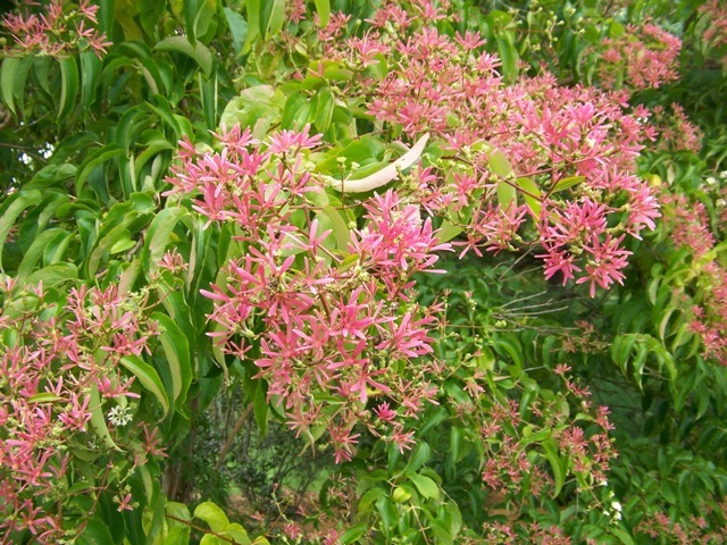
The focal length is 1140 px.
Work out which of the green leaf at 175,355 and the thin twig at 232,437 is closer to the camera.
green leaf

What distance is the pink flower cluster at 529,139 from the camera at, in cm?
98.2

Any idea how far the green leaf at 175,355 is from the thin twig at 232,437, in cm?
40.5

